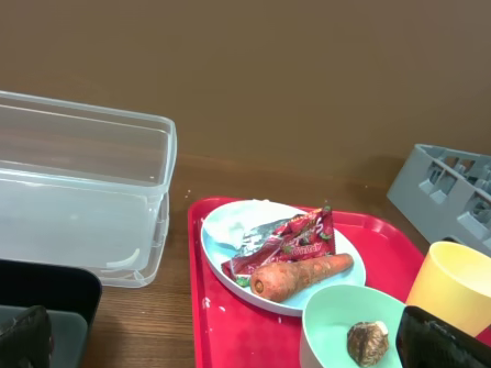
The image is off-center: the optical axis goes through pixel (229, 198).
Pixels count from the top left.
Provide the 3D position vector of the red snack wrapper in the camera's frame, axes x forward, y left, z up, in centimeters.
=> 37.7, -7.7, -4.4
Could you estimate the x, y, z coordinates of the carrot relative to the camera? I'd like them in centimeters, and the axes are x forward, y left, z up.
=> 31.9, -4.5, -7.2
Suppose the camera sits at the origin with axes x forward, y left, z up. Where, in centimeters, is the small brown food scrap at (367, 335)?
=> 29.0, -11.3, -11.2
